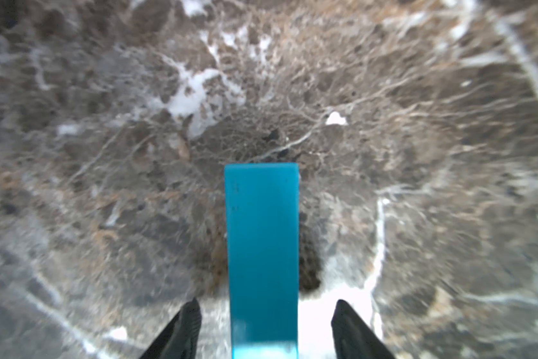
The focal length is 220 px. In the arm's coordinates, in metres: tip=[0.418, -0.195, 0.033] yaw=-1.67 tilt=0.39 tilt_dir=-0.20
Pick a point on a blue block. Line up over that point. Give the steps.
Blue block: pixel (262, 250)
Where the gripper would land: (262, 309)
Gap right in the image ≈ 0.000 m
Gap up in the image ≈ 0.027 m
Image right, in the arm's axes = (cos(yaw), sin(yaw)) = (cos(-1.67), sin(-1.67)) = (-0.099, -0.995)
Image up, in the arm's axes = (-sin(yaw), cos(yaw)) = (0.995, -0.099)
Move = gap right × image right + gap up × image up = 0.000 × (-0.099, -0.995) + 0.027 × (0.995, -0.099) = (0.027, -0.003) m
Goal = tip + move = (0.418, -0.195) + (0.027, -0.003) = (0.445, -0.198) m
Distance to move = √(0.027² + (-0.003)²) = 0.027 m
Lined up before the move (within 0.02 m)? 0.027 ≥ 0.02, so no
